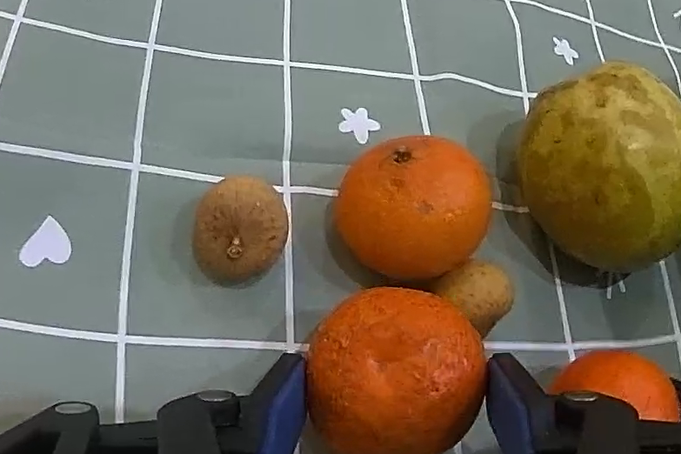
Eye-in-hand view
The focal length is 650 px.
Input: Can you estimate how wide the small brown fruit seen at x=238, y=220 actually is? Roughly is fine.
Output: Approximately 26 millimeters
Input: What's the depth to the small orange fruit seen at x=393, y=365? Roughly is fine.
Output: Approximately 135 millimeters
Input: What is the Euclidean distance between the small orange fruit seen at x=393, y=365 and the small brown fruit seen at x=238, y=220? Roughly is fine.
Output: Approximately 59 millimeters
